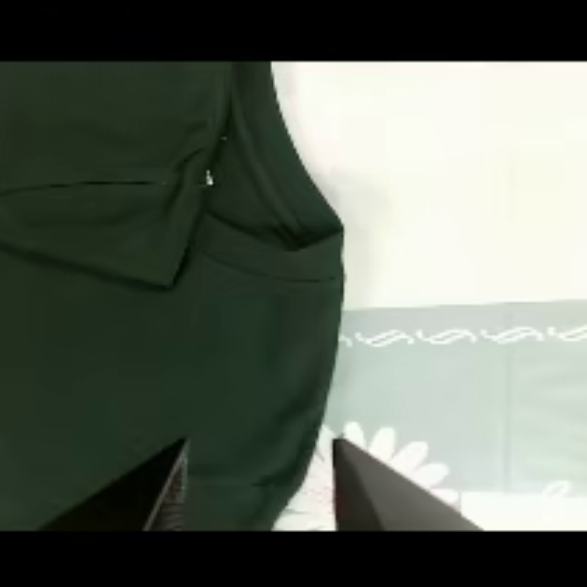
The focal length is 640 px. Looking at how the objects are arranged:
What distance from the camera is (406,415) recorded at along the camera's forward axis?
40.9cm

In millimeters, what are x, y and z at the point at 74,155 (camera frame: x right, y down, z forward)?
(-131, -83, 381)

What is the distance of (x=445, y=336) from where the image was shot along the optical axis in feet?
1.287

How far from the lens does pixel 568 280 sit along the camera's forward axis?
0.376 metres

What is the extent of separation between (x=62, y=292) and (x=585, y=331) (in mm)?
316

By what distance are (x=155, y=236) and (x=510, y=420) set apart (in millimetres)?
245

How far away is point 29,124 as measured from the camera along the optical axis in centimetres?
37.9

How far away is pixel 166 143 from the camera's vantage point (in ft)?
1.227

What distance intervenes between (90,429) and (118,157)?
179 mm

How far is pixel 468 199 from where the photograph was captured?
37.0 cm

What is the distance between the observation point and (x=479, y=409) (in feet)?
1.318

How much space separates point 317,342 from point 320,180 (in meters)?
0.097

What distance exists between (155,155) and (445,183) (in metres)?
0.167

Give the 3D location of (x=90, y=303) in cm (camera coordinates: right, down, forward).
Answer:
(-12.8, 0.6, 39.9)

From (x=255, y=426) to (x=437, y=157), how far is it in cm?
19.6

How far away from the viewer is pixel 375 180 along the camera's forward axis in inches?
14.65

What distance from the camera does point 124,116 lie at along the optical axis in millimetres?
373

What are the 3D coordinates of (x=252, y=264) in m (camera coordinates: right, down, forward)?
(-0.024, -0.017, 0.382)
